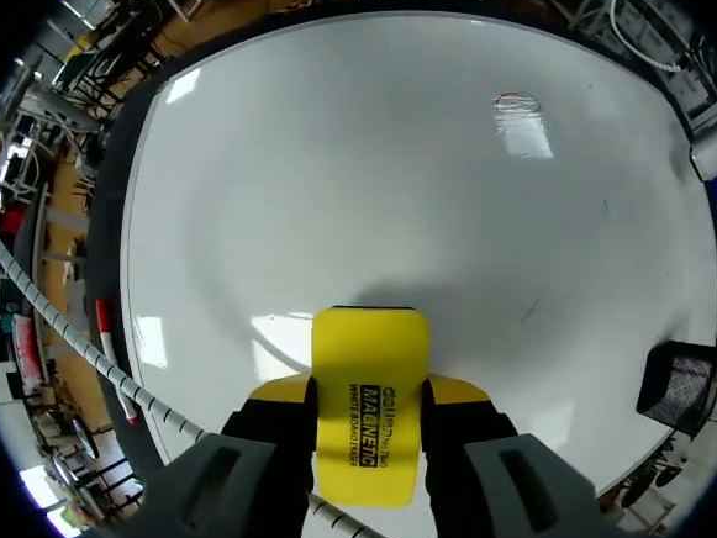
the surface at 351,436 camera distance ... 9.5 centimeters
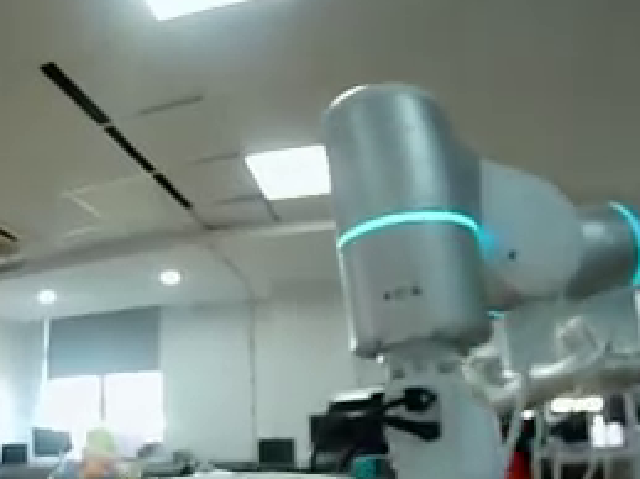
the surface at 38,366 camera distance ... 518.3 centimeters
